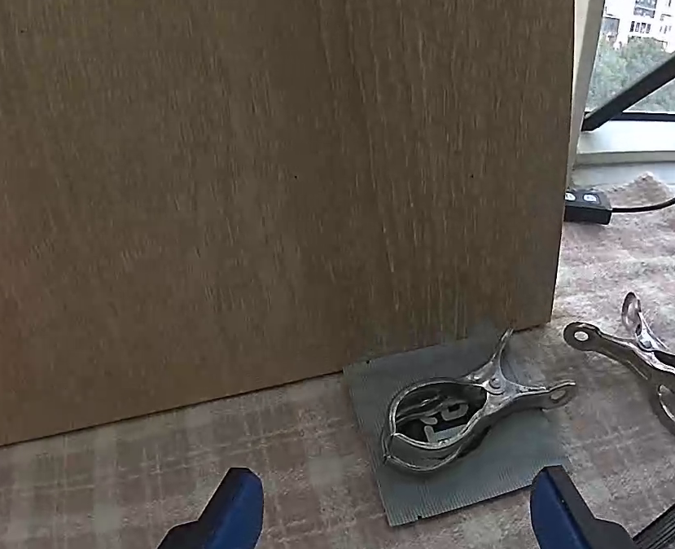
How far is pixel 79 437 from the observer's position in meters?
0.200

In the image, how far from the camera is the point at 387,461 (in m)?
0.177

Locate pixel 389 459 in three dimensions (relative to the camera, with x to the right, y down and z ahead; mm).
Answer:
(19, 69, 177)

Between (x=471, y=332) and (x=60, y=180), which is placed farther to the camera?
(x=471, y=332)

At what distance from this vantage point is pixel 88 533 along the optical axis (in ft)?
0.545

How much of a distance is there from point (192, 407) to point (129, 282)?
6.6cm

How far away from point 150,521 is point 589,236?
27.8 cm

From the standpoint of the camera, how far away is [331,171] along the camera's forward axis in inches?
6.72

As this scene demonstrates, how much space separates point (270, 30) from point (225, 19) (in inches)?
0.58

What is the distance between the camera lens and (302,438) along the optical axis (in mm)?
193

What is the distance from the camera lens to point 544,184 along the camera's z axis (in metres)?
0.187

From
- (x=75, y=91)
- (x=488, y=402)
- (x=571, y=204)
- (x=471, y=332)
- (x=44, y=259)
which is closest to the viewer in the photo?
(x=75, y=91)

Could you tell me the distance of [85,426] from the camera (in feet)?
0.663

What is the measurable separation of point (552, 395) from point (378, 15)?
6.38 inches

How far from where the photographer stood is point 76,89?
0.458 ft

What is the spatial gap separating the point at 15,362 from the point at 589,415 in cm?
24.7

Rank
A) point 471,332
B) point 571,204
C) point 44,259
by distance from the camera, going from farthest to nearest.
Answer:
point 571,204, point 471,332, point 44,259

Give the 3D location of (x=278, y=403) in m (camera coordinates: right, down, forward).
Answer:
(-0.026, 0.054, 0.207)

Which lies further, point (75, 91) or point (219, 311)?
point (219, 311)

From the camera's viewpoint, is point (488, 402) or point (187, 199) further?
point (488, 402)

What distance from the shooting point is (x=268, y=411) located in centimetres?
20.4

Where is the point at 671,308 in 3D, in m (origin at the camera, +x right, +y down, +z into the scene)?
(0.178, 0.013, 0.225)

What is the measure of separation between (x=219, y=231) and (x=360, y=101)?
65mm
